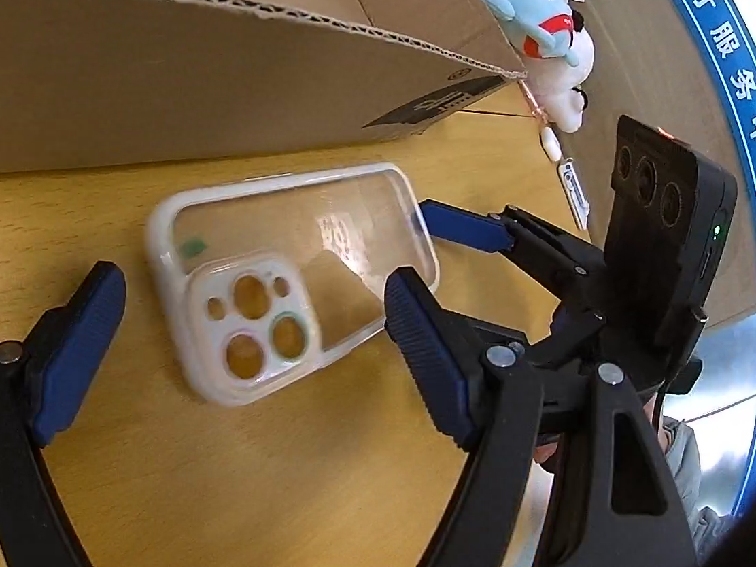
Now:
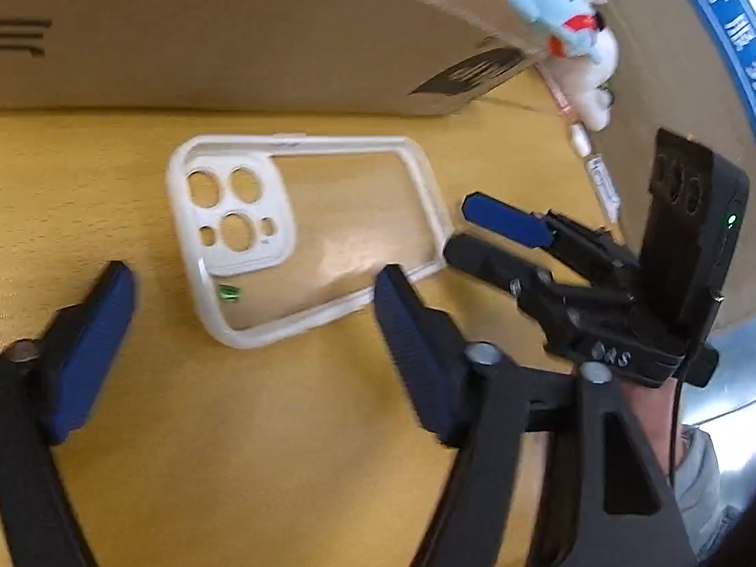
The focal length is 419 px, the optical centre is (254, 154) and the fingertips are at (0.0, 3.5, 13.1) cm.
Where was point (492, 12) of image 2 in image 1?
[466, 26]
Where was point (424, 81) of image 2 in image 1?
[387, 112]
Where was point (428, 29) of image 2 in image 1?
[399, 64]
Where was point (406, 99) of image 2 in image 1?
[364, 130]
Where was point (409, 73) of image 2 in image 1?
[373, 106]
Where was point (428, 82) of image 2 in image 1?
[392, 112]
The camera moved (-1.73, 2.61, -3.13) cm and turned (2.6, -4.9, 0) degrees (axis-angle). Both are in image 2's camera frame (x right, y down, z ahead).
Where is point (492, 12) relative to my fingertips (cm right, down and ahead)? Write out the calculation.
Match in image 1: (466, 26)
Lens distortion: too large to triangulate
Depth ≈ 24.8 cm
Right of the camera ≈ 16.8 cm
Down from the camera ≈ -10.0 cm
From the fingertips = (right, down, depth) − fingertips = (16.8, -10.0, 24.8) − (0.0, 3.5, 13.1) = (16.8, -13.5, 11.7) cm
Between the fingers? no
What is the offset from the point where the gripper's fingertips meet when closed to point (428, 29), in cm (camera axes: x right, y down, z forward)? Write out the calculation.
Match in image 1: (399, 64)
Lens distortion: too large to triangulate
Depth ≈ 13.4 cm
Right of the camera ≈ 6.2 cm
Down from the camera ≈ -4.4 cm
From the fingertips = (right, down, depth) − fingertips = (6.2, -4.4, 13.4) − (0.0, 3.5, 13.1) = (6.2, -7.9, 0.3) cm
Between the fingers? no
